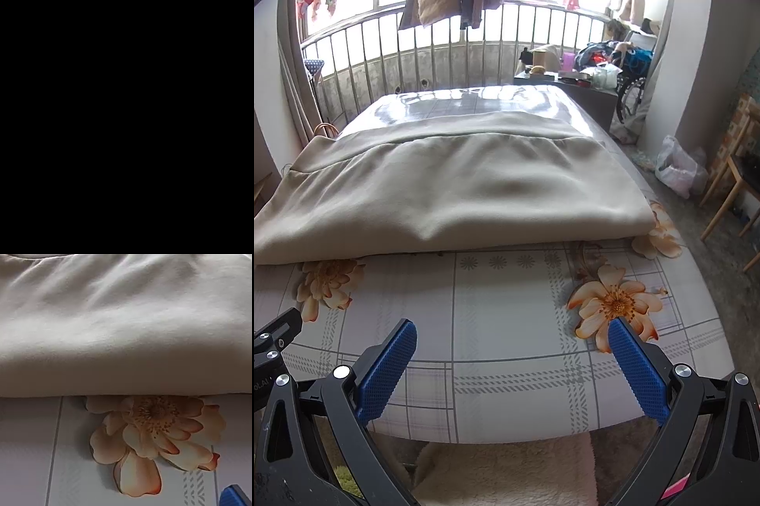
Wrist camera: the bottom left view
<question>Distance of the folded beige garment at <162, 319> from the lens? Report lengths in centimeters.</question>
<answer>I'd estimate 18.5 centimeters.</answer>
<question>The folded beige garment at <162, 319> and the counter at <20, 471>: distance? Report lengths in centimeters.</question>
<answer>Around 13.3 centimeters, point to point.</answer>
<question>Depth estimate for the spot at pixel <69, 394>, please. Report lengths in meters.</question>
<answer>0.181 meters or so.</answer>
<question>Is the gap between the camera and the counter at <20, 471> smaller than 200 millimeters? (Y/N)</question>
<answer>Y</answer>
